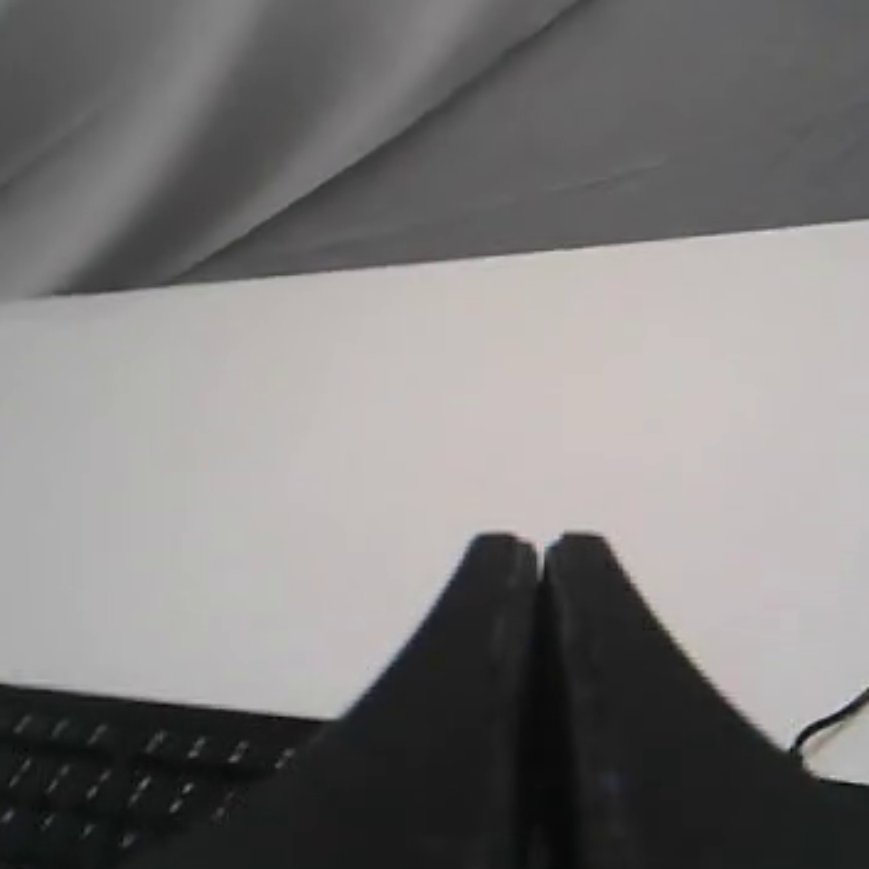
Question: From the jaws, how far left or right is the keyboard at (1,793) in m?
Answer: Left: 0.179 m.

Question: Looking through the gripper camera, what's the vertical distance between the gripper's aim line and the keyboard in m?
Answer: Down: 0.221 m.

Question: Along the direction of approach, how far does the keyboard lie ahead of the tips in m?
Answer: 0.245 m.

